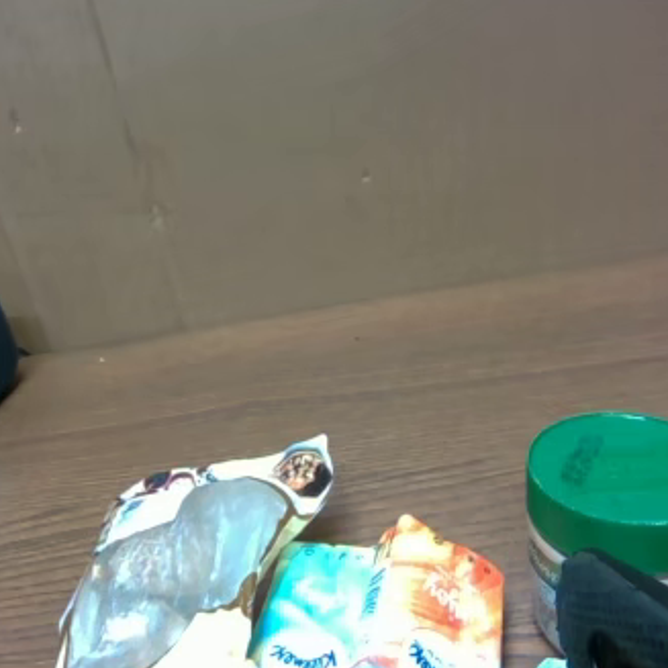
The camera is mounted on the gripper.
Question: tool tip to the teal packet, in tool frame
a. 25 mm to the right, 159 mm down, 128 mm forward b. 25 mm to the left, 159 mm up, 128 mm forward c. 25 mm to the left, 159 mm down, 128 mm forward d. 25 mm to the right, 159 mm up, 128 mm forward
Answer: a.

